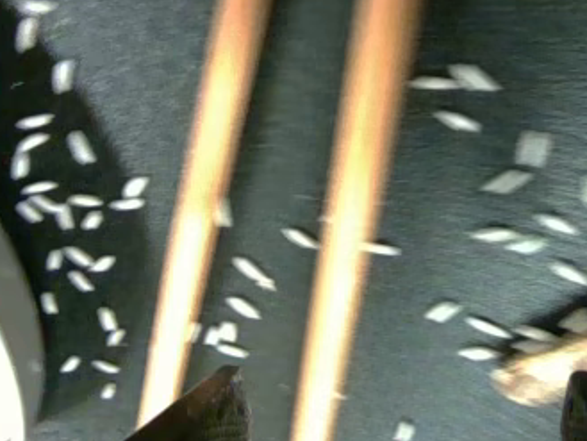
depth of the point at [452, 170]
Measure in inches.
~4.2in

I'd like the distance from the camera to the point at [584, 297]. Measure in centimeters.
~11.3cm

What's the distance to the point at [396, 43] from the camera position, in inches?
~3.8in

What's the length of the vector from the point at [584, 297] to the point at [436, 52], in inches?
~2.3in

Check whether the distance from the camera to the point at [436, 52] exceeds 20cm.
no

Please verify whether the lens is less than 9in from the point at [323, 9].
yes

